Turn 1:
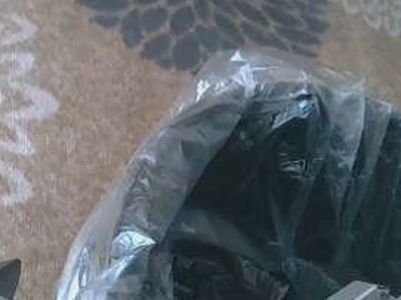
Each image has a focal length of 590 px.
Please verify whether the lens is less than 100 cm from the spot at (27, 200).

Yes.

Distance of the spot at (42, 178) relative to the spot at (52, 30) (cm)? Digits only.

17.9

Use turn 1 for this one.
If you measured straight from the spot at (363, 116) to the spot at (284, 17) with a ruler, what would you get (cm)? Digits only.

49.1

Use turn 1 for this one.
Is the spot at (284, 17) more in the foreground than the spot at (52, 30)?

No.

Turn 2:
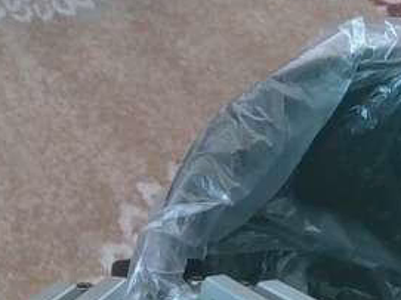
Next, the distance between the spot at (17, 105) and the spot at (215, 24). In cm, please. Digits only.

33.1

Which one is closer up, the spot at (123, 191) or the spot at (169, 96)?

spot at (123, 191)

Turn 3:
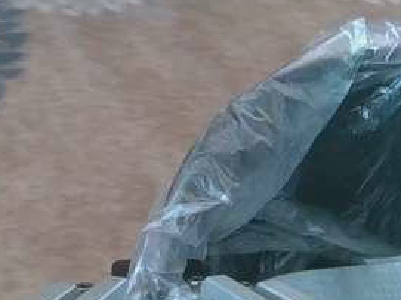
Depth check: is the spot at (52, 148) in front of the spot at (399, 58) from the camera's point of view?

No.

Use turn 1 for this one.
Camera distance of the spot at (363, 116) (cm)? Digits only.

29.4

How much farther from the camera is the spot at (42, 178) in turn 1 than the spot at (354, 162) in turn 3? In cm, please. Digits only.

25.3

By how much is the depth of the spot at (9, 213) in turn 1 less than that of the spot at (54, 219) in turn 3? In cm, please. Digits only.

11.2

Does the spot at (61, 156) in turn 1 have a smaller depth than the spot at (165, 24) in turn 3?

Yes.

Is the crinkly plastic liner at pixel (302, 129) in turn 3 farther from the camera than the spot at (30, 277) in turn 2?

No.

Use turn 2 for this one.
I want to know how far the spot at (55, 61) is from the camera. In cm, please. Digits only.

73.2

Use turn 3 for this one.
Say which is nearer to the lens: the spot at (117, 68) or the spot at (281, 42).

spot at (117, 68)

